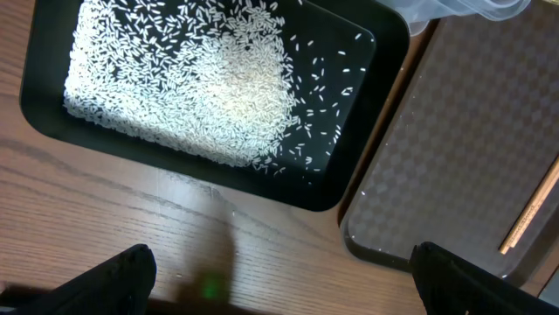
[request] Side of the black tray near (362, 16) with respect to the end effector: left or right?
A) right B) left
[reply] A) right
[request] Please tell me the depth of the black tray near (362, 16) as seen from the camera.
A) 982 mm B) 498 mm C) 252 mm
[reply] C) 252 mm
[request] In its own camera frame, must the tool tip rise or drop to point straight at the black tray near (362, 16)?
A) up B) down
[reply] A) up
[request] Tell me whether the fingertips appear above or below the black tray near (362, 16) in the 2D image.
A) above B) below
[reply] B) below
